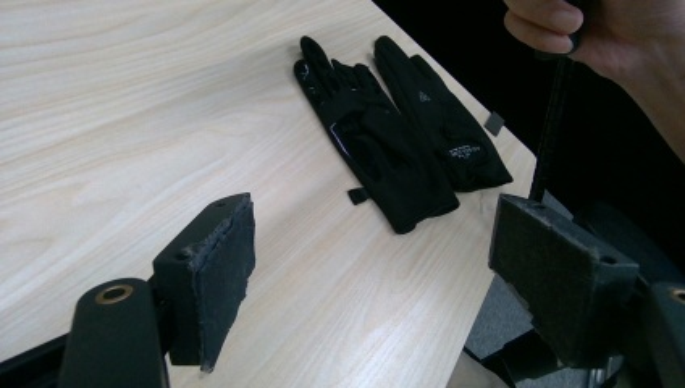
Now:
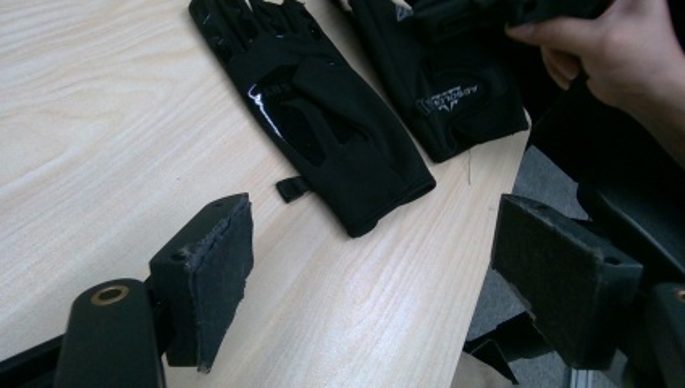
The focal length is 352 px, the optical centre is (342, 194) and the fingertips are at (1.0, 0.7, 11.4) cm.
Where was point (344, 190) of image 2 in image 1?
[394, 200]
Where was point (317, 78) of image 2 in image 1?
[377, 121]
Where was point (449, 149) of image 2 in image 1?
[467, 181]
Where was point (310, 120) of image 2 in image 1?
[372, 150]
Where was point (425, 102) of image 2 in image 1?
[448, 151]
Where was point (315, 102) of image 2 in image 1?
[376, 138]
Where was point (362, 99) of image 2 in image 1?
[408, 138]
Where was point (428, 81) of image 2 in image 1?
[447, 140]
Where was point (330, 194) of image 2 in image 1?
[384, 202]
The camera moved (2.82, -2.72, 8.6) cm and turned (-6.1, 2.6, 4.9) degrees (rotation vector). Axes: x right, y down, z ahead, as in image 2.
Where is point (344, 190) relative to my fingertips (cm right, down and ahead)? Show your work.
Match in image 1: (394, 200)
Lens distortion: small
With the camera's turn undone = (394, 200) rotated by (6.1, -2.6, -4.9) degrees = (377, 159)
Parallax in x = 377 - 344 = 33 px
Pixels from centre = 377 - 342 = 35 px
Depth = (focal length * move right - pixels from centre * move ahead) / parallax = (352 * 2.82 - 35 * 8.6) / 33 = (992.64 - 301) / 33 = 691.64 / 33 = 21.0 cm
Right of the camera = (x - centre x) * depth / focal length = (344 - 342) * 21.0 / 352 = 0.1 cm
Down from the camera = (y - centre y) * depth / focal length = (190 - 194) * 21.0 / 352 = -0.2 cm
From the fingertips = (right, down, depth) - fingertips = (0.1, -0.2, 21.0) - (1.0, 0.7, 11.4) = (-0.9, -0.9, 9.6) cm
Between the fingers? no
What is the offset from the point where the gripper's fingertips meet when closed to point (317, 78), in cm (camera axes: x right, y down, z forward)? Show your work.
Match in image 1: (377, 121)
Lens distortion: small
With the camera's turn undone = (377, 121) rotated by (6.1, -2.6, -4.9) degrees = (354, 79)
Parallax in x = 354 - 317 = 37 px
Pixels from centre = 354 - 342 = 12 px
Depth = (focal length * move right - pixels from centre * move ahead) / parallax = (352 * 2.82 - 12 * 8.6) / 37 = (992.64 - 103.2) / 37 = 889.44 / 37 = 24.0 cm
Right of the camera = (x - centre x) * depth / focal length = (317 - 342) * 24.0 / 352 = -1.7 cm
Down from the camera = (y - centre y) * depth / focal length = (78 - 194) * 24.0 / 352 = -7.9 cm
From the fingertips = (right, down, depth) - fingertips = (-1.7, -7.9, 24.0) - (1.0, 0.7, 11.4) = (-2.7, -8.6, 12.6) cm
Between the fingers? no
